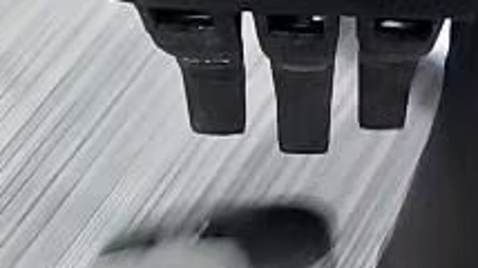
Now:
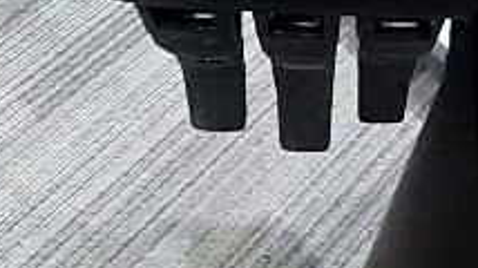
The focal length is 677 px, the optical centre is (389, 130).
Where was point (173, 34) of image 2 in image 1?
on the gripper
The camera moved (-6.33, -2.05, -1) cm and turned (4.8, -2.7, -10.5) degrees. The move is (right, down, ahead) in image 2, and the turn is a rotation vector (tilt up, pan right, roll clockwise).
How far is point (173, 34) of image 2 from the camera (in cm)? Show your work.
Same point in image 1: it moves with the camera, so can't triangulate
Depth ≈ 11.3 cm
